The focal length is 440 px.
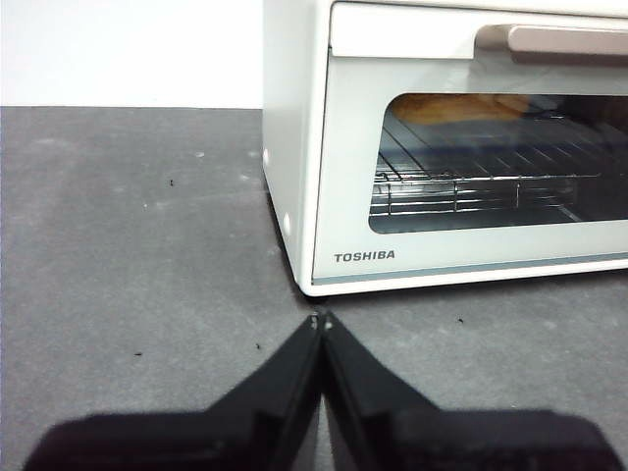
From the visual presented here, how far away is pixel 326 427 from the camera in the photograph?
0.238 m

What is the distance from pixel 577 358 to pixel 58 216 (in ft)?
1.413

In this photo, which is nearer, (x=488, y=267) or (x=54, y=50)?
(x=488, y=267)

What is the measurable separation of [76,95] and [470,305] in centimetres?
63.9

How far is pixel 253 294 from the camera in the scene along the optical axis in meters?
0.328

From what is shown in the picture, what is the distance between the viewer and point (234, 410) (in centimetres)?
7.8

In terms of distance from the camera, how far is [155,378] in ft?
0.851

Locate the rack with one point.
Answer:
(455, 181)

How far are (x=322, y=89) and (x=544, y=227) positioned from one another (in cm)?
18.8

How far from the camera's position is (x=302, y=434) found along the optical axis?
0.091 metres

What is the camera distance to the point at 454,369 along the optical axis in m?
0.281

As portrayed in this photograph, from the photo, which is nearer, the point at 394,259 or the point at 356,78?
the point at 356,78

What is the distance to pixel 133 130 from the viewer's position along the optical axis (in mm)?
601

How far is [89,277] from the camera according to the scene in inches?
13.10

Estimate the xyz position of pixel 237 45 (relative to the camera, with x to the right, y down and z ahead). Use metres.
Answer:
(-0.125, -0.286, 0.672)

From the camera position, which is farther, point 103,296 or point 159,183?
point 159,183

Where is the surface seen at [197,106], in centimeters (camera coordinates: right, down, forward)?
(-19.6, -20.6, 70.9)

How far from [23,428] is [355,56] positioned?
0.251m
